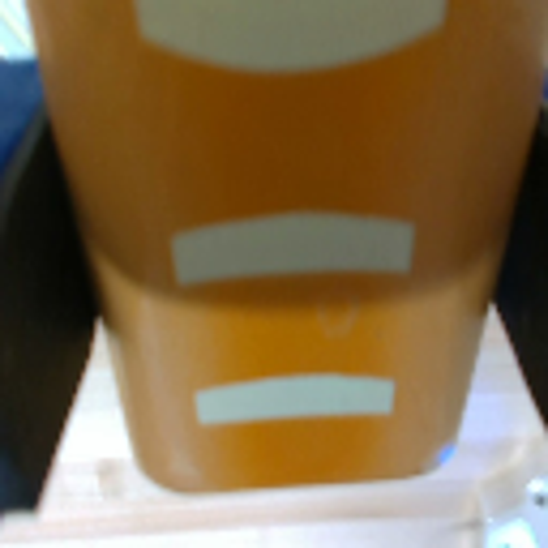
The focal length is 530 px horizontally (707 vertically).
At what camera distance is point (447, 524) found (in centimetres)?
45.1

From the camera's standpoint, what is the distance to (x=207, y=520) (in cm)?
43.3

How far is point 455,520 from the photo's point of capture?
0.450 m

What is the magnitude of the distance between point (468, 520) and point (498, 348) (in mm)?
146

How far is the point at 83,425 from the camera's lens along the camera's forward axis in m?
0.376

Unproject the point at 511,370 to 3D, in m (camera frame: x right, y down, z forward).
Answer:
(0.167, 0.052, 0.376)

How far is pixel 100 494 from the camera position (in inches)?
16.18

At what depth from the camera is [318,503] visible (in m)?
0.428

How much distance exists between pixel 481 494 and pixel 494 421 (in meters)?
0.064

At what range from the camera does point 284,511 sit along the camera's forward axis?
1.413 ft

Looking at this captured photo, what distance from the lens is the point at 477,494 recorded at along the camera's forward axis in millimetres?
436

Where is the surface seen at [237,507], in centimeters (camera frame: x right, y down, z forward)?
(-3.0, 14.1, 42.6)

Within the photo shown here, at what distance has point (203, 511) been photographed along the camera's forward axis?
42.8 centimetres

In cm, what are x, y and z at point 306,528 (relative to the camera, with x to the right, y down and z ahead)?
(2.6, 16.0, 44.2)
